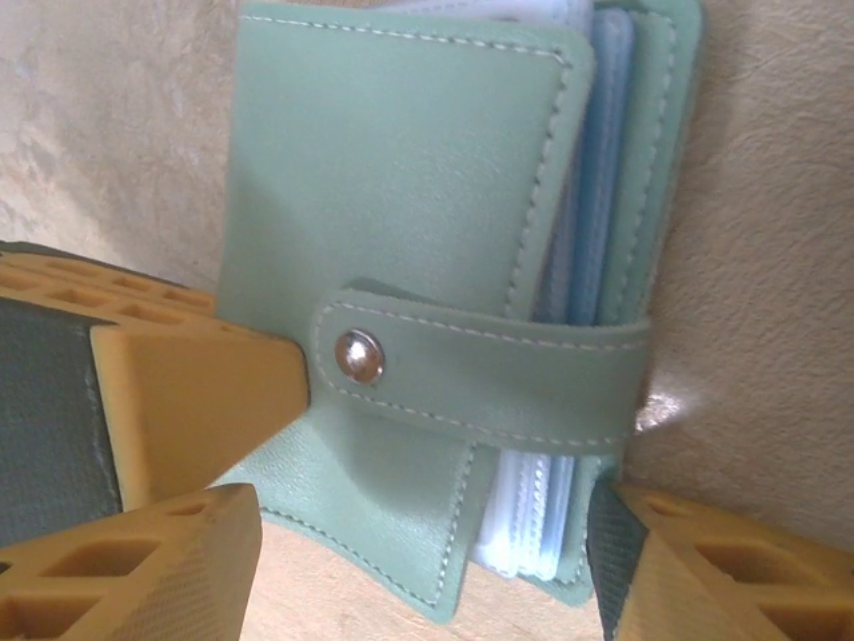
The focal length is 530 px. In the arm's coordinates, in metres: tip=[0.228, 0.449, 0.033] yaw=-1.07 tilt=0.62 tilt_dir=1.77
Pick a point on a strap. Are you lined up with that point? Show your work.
Strap: pixel (470, 377)
Going straight down, the gripper lands at: (427, 506)
Error right in the image ≈ 0.009 m
Error up in the image ≈ 0.027 m
Image right, in the arm's axes = (cos(yaw), sin(yaw)) = (cos(-1.07), sin(-1.07)) = (0.480, -0.877)
Image up, in the arm's axes = (-sin(yaw), cos(yaw)) = (0.877, 0.480)
Move = error right × image right + error up × image up = 0.009 × (0.480, -0.877) + 0.027 × (0.877, 0.480) = (0.028, 0.005) m
New position = tip + move = (0.228, 0.449) + (0.028, 0.005) = (0.256, 0.454) m
Distance to move = √(0.028² + 0.005²) = 0.028 m
Lined up (within 0.02 m)? 0.028 ≥ 0.02, so no
